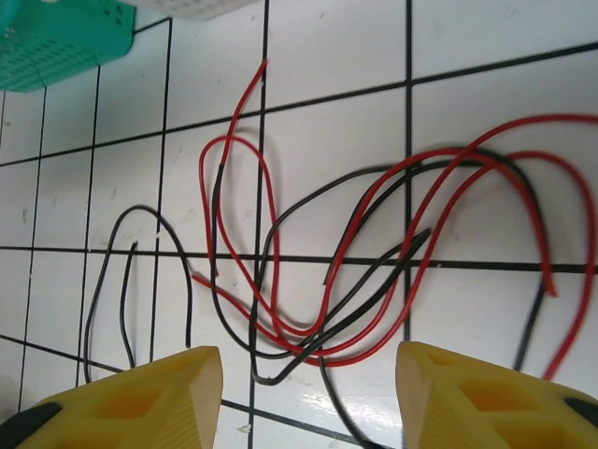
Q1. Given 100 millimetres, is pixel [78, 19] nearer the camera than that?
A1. No

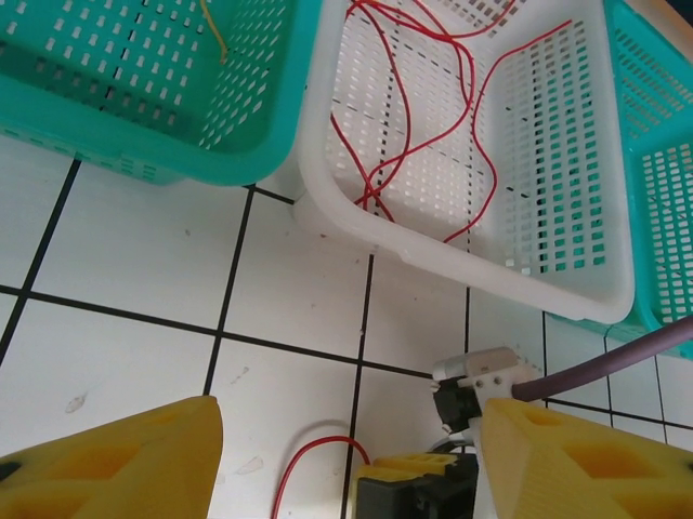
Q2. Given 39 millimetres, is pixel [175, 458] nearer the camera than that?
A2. No

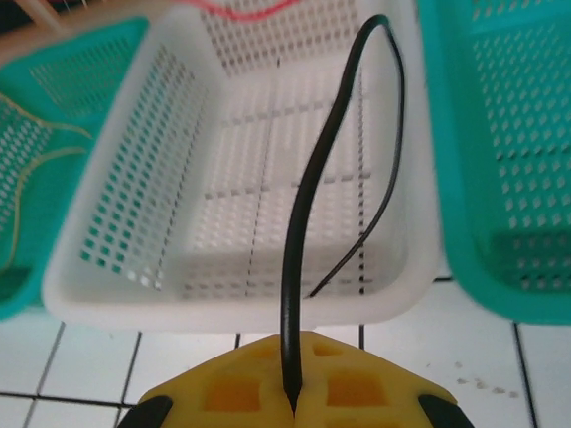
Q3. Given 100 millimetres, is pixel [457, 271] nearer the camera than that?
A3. No

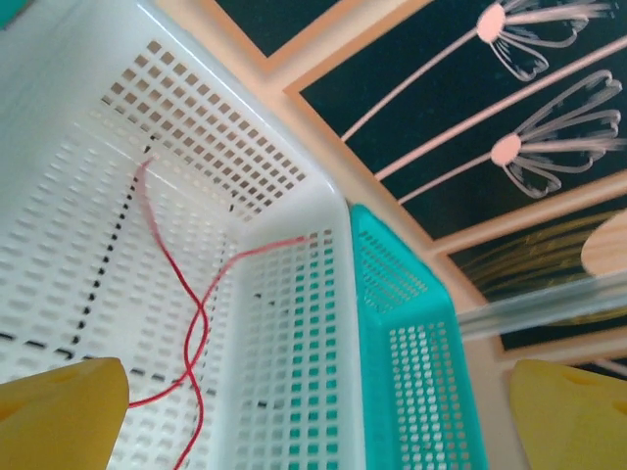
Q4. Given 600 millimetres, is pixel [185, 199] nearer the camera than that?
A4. Yes

